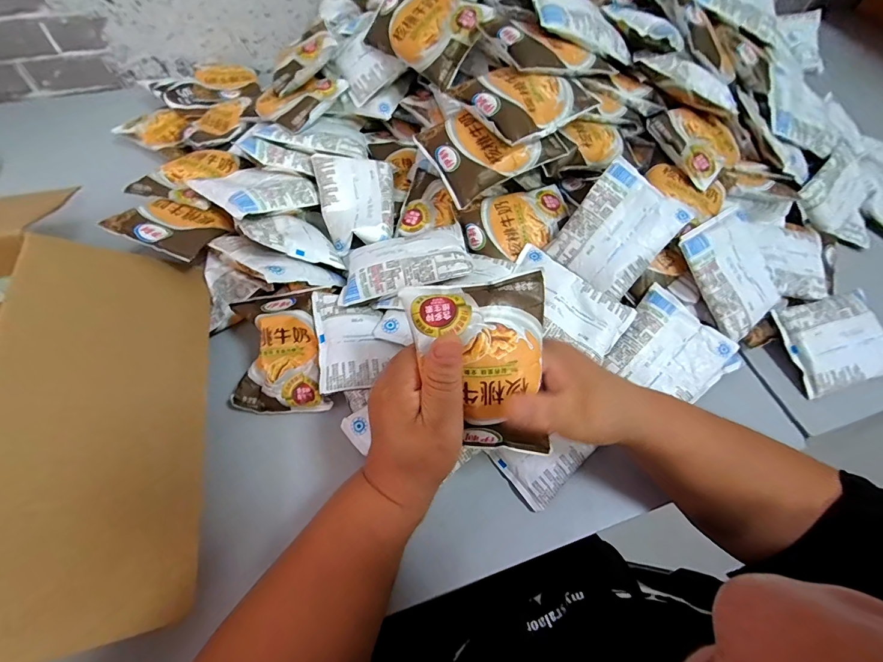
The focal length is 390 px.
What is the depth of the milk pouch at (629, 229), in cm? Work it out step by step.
Endpoints: (654, 187), (585, 280)
Physical span: about 12.0 cm
Span in pixels = sqrt((654 - 585)^2 + (280 - 187)^2) = 116 px
Distance = focal length * physical span / span in pixels = 390 * 12.0 / 116 = 40.3 cm
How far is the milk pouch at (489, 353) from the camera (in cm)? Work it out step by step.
Endpoints: (535, 270), (534, 453)
Physical span: about 12.3 cm
Span in pixels = sqrt((535 - 534)^2 + (453 - 270)^2) = 183 px
Distance = focal length * physical span / span in pixels = 390 * 12.3 / 183 = 26.2 cm
